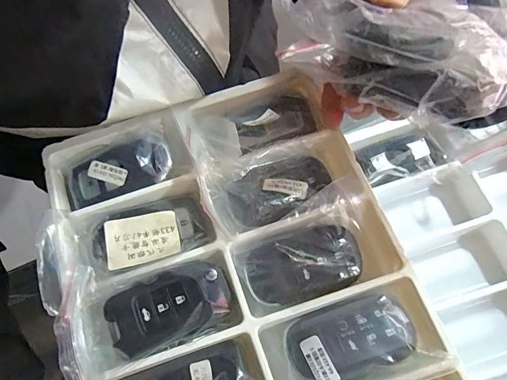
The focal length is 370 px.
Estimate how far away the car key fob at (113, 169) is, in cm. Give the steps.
Opposite edges: (66, 187), (170, 153)
Actual size ≈ 6.6 cm
Apparent size = √((170 - 66)² + (187 - 153)²) = 109 px
Distance from the camera = focal length · actual size / apparent size = 370 · 6.6 / 109 = 22.4 cm
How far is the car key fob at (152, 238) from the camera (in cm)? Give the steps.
Opposite edges: (91, 254), (208, 218)
Actual size ≈ 6.8 cm
Apparent size = √((208 - 91)² + (254 - 218)²) = 122 px
Distance from the camera = focal length · actual size / apparent size = 370 · 6.8 / 122 = 20.6 cm
